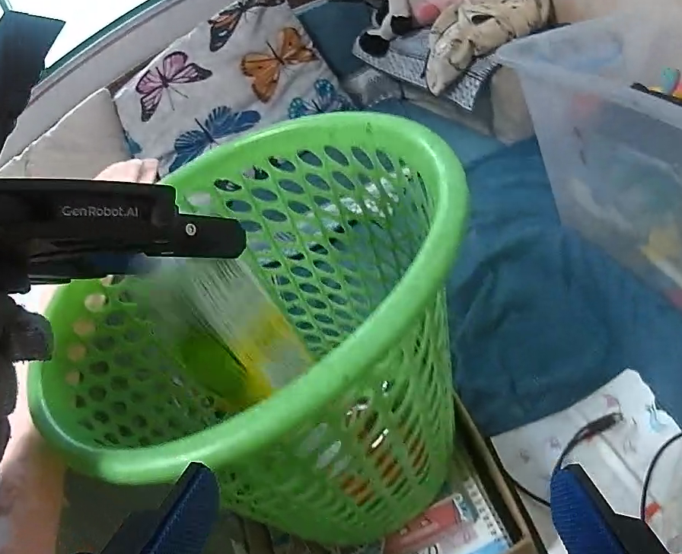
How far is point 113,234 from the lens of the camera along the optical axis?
0.454 ft

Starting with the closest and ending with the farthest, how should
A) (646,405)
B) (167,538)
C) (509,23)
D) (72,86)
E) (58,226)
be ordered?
(167,538), (58,226), (646,405), (509,23), (72,86)

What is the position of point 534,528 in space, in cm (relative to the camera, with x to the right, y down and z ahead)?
(16.1, 20.8, 32.7)

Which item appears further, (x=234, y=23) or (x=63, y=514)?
(x=234, y=23)

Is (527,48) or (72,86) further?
(72,86)

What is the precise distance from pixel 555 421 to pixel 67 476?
40.2 cm

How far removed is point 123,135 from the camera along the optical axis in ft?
3.762

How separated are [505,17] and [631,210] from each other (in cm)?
50.7

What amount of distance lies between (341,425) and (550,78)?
408mm

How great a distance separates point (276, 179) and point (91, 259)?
168mm

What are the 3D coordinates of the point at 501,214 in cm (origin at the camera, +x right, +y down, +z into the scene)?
(23.3, -9.7, 65.9)

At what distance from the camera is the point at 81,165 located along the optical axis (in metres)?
1.134

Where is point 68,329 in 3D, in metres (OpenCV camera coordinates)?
(-0.178, 0.027, 0.266)

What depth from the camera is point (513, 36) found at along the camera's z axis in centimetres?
73.3

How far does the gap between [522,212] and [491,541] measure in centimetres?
48.5

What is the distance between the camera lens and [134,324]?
12.82 inches

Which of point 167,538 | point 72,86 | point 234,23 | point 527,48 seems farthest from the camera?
point 72,86

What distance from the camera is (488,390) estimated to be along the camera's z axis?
453 mm

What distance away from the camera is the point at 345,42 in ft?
4.131

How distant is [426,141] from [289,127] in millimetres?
125

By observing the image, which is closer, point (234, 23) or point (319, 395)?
point (319, 395)

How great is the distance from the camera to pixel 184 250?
19.2cm

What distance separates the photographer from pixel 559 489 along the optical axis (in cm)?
9.5
